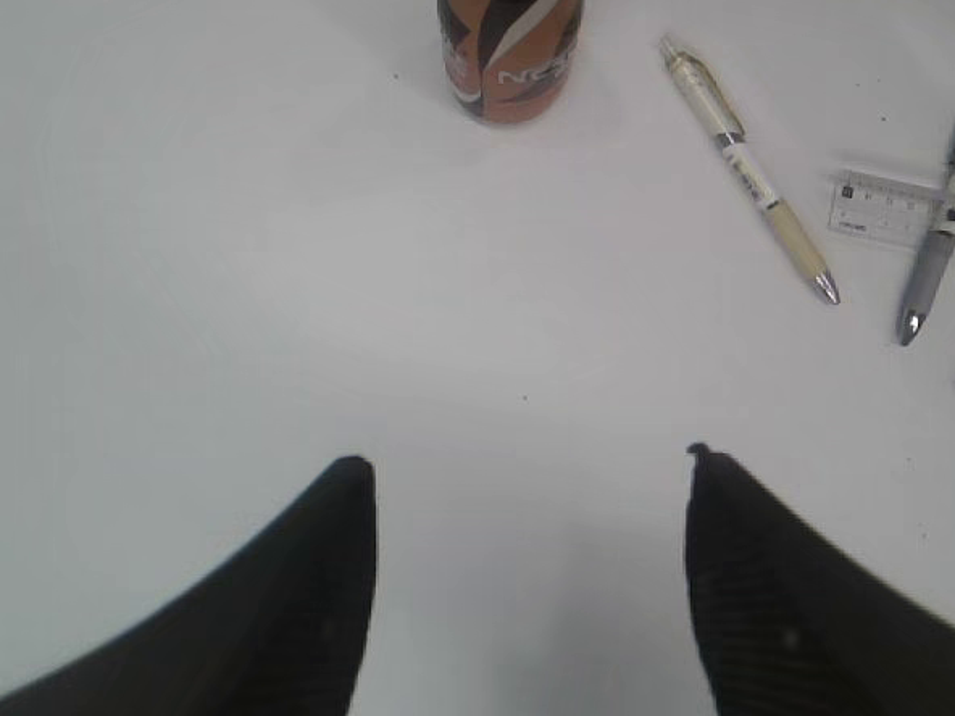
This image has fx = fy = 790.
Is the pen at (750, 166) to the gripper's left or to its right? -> Right.
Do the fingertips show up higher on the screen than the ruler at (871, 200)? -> No.
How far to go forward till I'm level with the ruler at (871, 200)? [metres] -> Roughly 0.270 metres.
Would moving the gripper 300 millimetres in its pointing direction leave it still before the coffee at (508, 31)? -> No.
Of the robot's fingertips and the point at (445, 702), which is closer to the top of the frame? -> The robot's fingertips.
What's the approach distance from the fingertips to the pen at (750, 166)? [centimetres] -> Roughly 26.7 centimetres.
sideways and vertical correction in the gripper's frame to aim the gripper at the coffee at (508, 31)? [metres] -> Left by 0.007 metres, up by 0.061 metres.
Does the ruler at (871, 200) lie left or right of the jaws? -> Right.
